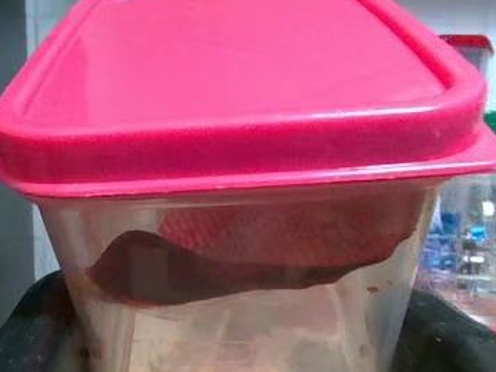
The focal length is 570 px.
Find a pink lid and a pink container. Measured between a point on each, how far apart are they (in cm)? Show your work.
Pink lid: at (268, 79), depth ≈ 7.1 cm
Pink container: at (232, 145), depth ≈ 5.9 cm
Gap in the image plane ≈ 1.2 cm
Depth gap = 7.1 - 5.9 = 1.2 cm
Straight-line distance = √(gap in the image plane² + depth gap²) = √(1.2² + 1.2²) = 1.7 cm
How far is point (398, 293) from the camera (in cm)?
7.6
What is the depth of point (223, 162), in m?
0.060
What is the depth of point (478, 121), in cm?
6.1
